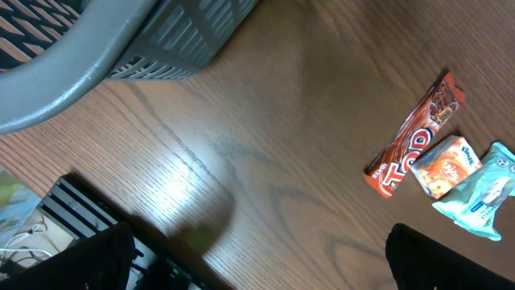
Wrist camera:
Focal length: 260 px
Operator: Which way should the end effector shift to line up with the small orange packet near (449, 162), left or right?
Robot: Right.
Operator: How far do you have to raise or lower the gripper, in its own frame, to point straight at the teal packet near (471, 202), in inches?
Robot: Down by 5.6 in.
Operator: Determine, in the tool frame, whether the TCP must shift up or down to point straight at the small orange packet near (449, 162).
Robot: Down.
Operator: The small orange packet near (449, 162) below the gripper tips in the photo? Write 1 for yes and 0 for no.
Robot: 0.
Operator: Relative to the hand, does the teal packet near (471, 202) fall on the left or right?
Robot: Right.
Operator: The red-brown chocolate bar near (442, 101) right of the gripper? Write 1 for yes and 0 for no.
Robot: 1
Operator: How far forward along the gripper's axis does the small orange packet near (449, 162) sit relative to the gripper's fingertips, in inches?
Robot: About 8.6 in.
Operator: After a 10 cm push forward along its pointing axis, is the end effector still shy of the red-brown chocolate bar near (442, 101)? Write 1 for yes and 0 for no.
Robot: 1
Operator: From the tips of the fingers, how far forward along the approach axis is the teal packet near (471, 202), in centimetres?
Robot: About 19.9 cm.
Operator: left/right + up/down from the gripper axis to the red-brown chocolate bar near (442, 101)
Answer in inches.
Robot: Right by 9.4 in, then down by 0.9 in.
